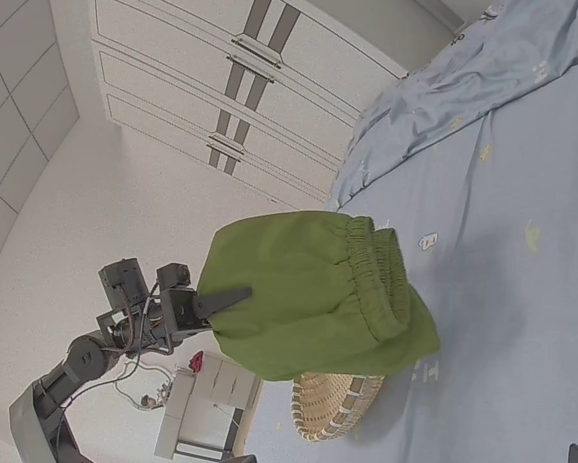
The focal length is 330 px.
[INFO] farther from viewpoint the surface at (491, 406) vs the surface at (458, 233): the surface at (458, 233)
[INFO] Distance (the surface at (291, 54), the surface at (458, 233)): 47.9 inches
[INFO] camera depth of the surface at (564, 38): 15.8 inches
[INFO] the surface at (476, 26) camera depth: 33.3 inches
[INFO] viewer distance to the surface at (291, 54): 55.2 inches
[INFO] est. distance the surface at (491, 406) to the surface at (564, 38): 23.4 inches
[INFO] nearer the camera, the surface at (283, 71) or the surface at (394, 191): the surface at (394, 191)
